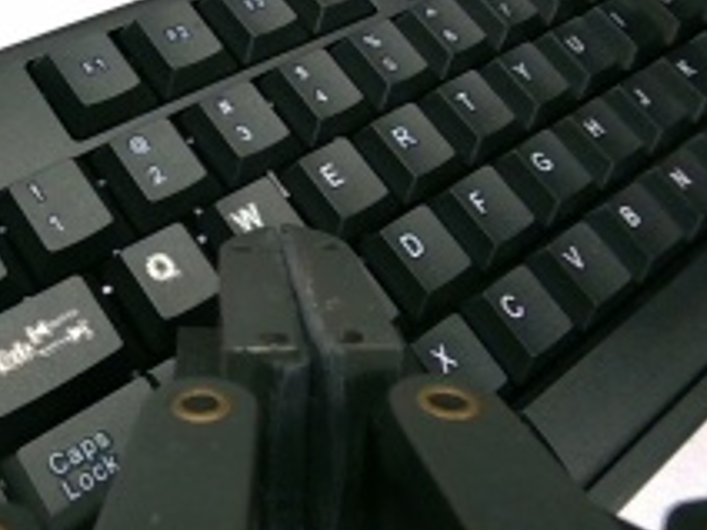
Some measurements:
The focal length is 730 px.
Q1. dist point (465, 401) to point (248, 431)? (Unit: cm) Just the number.
A1. 2.1

Q2. Point (248, 431) further away than point (705, 181)? Answer yes or no.
A2. no

Q3. Estimate the camera's range to point (405, 5). (Unit: cm) Just the number.
A3. 16.5

Q4. How far does point (108, 1) lie from the point of view of this shot? (Unit: cm) Just the number.
A4. 16.1

Q5. If you measured straight from point (405, 5) to point (705, 181) with a ruler, what would you get? (Unit: cm) Just the number.
A5. 7.5

Q6. So which is further, point (388, 528) or point (681, 258)?
A6. point (681, 258)

